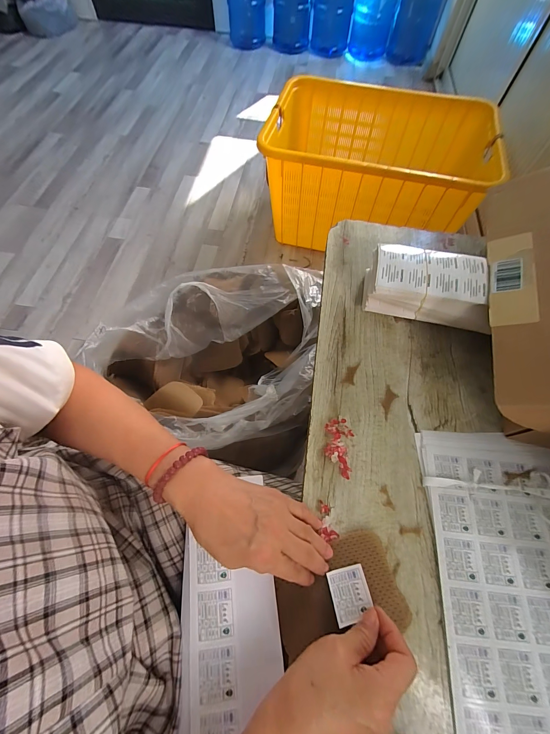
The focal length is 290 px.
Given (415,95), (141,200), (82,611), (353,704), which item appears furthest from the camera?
(141,200)

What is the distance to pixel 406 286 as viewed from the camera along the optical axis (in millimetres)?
383

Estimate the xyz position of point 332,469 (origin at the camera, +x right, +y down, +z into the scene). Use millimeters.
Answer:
(69, 124, 357)

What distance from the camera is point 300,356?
65.9 cm

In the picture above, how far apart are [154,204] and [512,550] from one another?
68.99 inches

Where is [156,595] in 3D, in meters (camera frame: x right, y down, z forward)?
(-0.113, 0.217, 0.281)

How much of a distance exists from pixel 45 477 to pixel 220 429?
12.58 inches

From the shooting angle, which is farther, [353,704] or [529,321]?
[529,321]

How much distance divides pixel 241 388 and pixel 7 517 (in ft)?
1.846

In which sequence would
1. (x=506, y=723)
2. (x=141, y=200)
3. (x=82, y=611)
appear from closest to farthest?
(x=82, y=611)
(x=506, y=723)
(x=141, y=200)

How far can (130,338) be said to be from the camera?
617 millimetres

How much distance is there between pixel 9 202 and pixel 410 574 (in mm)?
2122

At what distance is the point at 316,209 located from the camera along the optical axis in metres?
1.103

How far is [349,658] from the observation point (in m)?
0.242

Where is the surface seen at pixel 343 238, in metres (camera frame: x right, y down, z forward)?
(0.120, -0.225, 0.519)

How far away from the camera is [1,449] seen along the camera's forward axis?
191mm

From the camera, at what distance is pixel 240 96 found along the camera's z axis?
2.108 m

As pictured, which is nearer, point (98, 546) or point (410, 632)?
point (98, 546)

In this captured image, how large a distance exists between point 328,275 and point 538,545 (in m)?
0.435

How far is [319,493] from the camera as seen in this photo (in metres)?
0.346

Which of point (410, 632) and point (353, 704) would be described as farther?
point (410, 632)

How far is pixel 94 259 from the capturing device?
4.081 feet

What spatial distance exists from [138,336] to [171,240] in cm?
86.1
